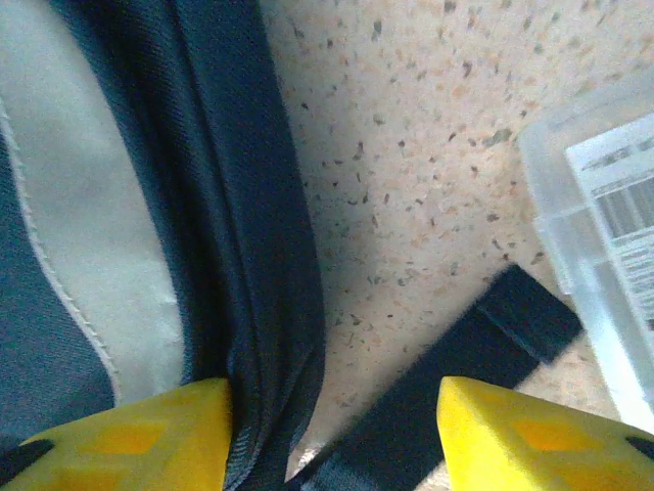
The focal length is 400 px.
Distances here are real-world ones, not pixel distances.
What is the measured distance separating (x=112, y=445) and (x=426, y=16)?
125mm

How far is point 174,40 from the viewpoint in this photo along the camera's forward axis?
0.302 feet

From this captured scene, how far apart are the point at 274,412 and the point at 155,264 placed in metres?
0.059

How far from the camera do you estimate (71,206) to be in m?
0.126

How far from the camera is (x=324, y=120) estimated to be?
122mm

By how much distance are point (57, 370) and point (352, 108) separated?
13.8 cm

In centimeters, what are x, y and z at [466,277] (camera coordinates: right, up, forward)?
(3.9, -0.8, 11.3)

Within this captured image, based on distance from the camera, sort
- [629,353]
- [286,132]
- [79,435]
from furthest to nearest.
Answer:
[286,132], [629,353], [79,435]

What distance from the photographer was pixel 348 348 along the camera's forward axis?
0.126 metres

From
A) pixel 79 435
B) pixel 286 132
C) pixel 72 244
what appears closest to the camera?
pixel 79 435

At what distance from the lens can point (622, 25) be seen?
3.79 inches

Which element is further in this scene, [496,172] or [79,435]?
[496,172]

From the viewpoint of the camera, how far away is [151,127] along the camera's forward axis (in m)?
0.099

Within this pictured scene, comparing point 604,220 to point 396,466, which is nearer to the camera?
point 604,220

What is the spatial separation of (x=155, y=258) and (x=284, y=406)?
60 millimetres

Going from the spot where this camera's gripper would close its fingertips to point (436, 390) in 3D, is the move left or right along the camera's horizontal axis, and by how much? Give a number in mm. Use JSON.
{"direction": "right", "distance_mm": 29}

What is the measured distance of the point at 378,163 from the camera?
4.65 inches

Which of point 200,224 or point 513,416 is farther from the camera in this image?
point 200,224

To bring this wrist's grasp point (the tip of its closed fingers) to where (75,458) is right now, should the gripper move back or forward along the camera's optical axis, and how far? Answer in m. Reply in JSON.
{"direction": "back", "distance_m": 0.034}

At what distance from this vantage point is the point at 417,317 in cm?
11.8

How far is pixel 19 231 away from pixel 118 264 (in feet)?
0.125

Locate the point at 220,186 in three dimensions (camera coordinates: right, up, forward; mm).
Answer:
(-25, 15, 93)

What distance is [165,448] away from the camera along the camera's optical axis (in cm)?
6.2

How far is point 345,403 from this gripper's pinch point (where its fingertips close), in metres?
0.038

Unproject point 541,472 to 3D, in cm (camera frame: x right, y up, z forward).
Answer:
(2.9, -3.1, 5.4)

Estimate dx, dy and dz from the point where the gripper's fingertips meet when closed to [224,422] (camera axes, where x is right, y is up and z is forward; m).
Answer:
(-0.024, -0.004, -0.005)
